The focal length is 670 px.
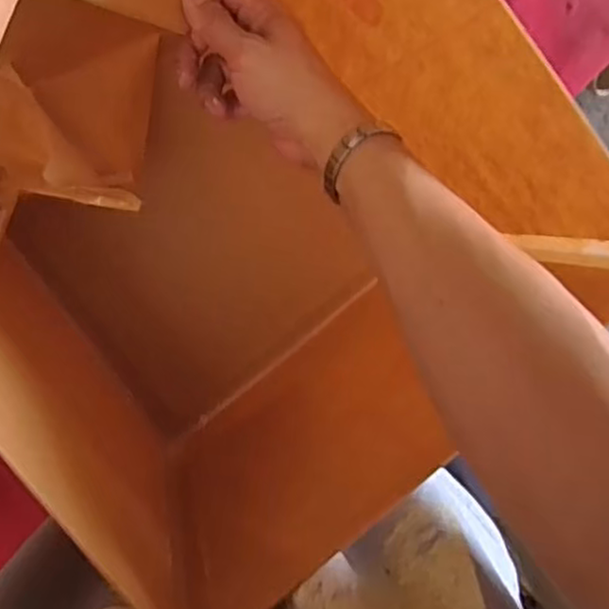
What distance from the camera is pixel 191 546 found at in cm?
42.8

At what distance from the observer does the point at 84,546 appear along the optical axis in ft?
1.011

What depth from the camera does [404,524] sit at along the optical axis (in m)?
0.357

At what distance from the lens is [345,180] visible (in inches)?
13.86

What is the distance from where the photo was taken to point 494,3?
12.53 inches

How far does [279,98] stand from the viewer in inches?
14.13

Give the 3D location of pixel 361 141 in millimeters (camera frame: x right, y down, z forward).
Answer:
(29, -88, 348)

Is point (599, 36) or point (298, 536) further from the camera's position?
point (599, 36)

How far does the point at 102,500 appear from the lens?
14.37 inches

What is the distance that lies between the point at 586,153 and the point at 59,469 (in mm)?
312

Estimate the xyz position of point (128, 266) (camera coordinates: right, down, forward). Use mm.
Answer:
(-166, -37, 614)

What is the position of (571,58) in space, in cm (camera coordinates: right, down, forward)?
(26.6, -25.0, 66.6)

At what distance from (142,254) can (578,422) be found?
0.451 m

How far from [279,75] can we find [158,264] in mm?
309

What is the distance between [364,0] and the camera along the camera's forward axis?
16.27 inches

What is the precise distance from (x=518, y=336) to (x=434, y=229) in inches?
2.46

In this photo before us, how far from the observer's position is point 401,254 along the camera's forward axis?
1.043 feet

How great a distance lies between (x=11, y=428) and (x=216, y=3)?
25.6cm

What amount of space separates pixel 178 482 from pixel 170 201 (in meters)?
0.255
